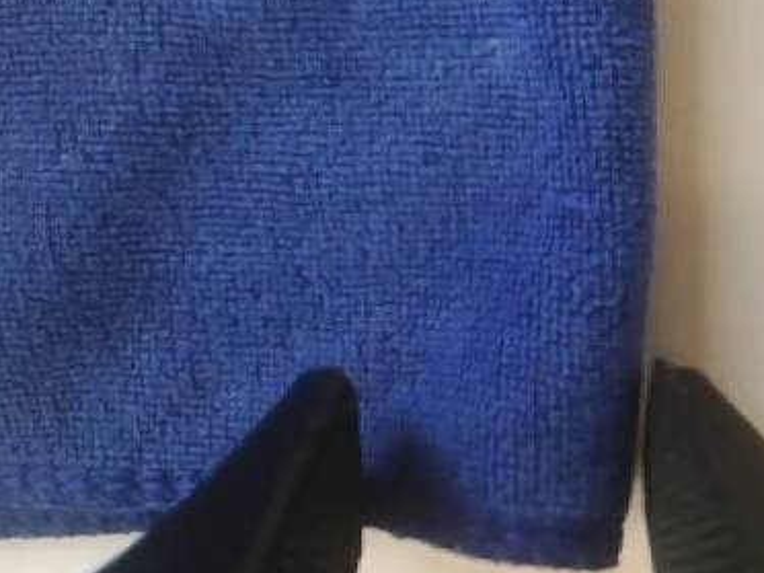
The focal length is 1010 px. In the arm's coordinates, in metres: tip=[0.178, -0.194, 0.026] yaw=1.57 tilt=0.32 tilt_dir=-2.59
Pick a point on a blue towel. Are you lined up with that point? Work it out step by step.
Blue towel: pixel (241, 31)
Where the gripper would land: (501, 441)
Offset right in the picture ≈ -0.034 m
Offset up in the picture ≈ 0.049 m
Picture right, in the arm's axes = (cos(yaw), sin(yaw)) = (cos(1.57), sin(1.57)) = (0.001, 1.000)
Picture up, in the arm's axes = (-sin(yaw), cos(yaw)) = (-1.000, 0.001)
Move = offset right × picture right + offset up × picture up = -0.034 × (0.001, 1.000) + 0.049 × (-1.000, 0.001) = (-0.049, -0.034) m
New position = tip + move = (0.178, -0.194) + (-0.049, -0.034) = (0.129, -0.228) m
Length of the move = √((-0.049)² + (-0.034)²) = 0.060 m
Lined up (within 0.02 m)? 0.060 ≥ 0.02, so no
